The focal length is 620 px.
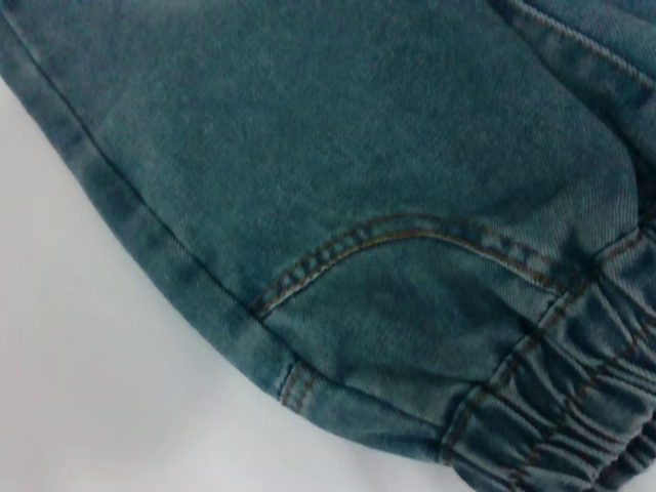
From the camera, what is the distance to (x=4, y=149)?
0.957 ft

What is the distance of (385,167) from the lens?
239 millimetres

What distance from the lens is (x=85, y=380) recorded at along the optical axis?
0.252m

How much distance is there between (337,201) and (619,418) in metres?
0.123

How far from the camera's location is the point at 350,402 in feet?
0.737

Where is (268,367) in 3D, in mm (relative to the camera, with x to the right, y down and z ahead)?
(-25, 45, 235)

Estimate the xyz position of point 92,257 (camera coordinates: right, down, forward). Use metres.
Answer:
(-0.103, 0.004, 0.267)

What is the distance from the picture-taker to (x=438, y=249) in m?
0.230

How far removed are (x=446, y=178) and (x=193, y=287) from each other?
108 mm

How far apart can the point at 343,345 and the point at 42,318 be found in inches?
5.18

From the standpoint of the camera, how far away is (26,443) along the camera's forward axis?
0.250 m

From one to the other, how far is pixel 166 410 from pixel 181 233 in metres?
0.070

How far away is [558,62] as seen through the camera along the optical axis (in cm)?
23.5

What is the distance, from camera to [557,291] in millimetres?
216

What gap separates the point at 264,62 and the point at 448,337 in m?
0.137

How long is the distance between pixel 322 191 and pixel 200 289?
6.3cm

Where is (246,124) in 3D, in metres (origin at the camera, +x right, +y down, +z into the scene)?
(-0.037, -0.052, 0.261)

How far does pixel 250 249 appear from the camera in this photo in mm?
246
